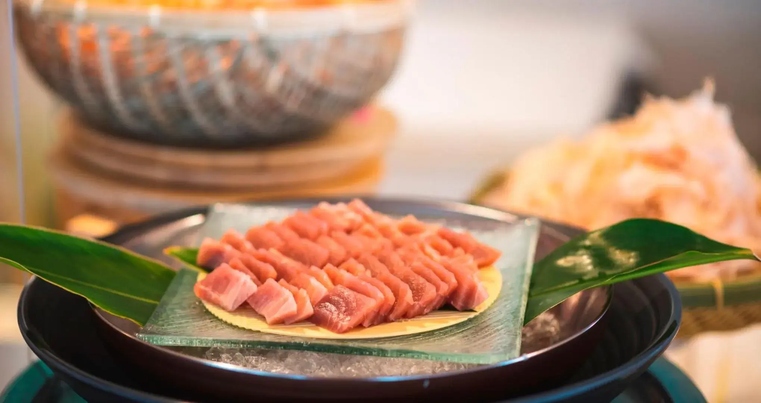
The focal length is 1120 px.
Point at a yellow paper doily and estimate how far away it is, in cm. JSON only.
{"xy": [362, 333], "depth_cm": 62.3}
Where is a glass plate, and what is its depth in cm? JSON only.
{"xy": [430, 344], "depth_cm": 61.0}
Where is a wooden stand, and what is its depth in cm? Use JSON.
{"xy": [211, 175], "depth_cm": 109.5}
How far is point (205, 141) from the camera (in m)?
1.113
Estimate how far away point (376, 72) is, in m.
1.134
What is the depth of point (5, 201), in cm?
80.2
